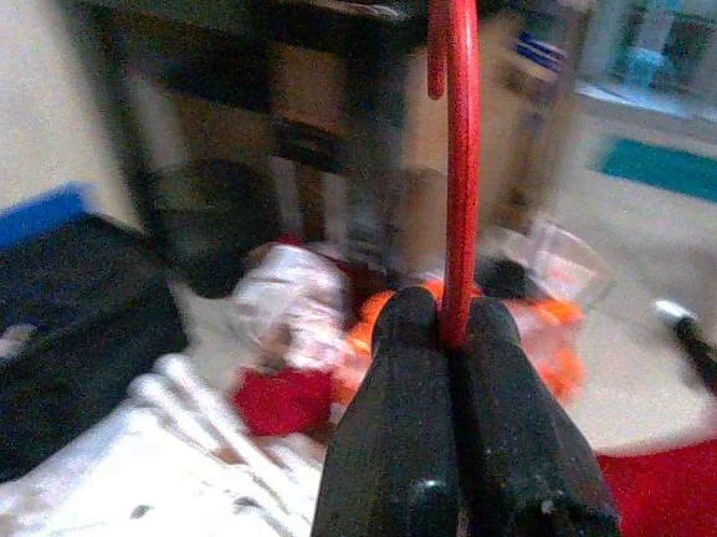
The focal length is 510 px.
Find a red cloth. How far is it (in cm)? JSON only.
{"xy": [288, 402], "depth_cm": 87.5}
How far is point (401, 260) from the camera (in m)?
0.93
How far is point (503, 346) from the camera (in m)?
0.08
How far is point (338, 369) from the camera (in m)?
0.69
